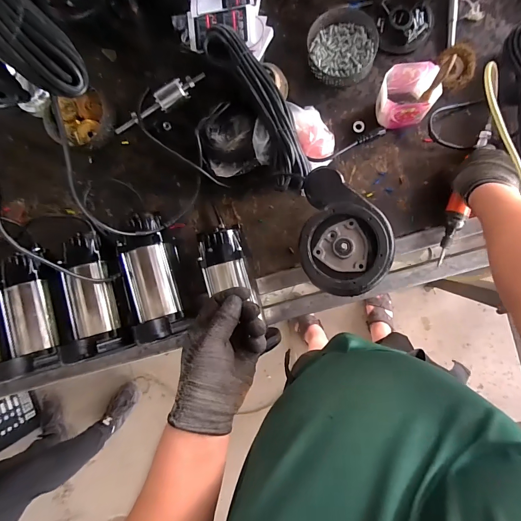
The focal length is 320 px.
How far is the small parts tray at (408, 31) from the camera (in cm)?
62.6
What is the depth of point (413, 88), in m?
0.547
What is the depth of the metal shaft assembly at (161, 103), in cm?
65.4
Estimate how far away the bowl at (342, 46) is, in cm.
63.2
